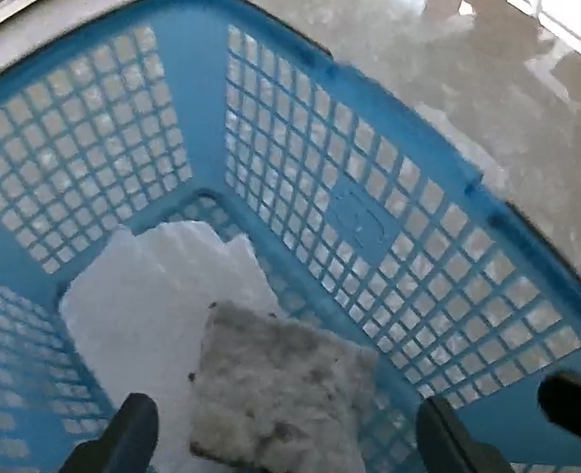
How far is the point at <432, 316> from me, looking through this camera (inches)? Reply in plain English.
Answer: The camera sees the point at <432, 316> at a depth of 7 inches.
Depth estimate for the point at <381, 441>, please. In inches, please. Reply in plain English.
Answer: The distance between the lens and the point at <381, 441> is 8 inches.
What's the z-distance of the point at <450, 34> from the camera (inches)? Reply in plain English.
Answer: In this image, the depth of the point at <450, 34> is roughly 16 inches.
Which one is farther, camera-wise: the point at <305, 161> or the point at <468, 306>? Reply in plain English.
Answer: When the point at <305, 161> and the point at <468, 306> are compared by camera distance, the farther is the point at <305, 161>.
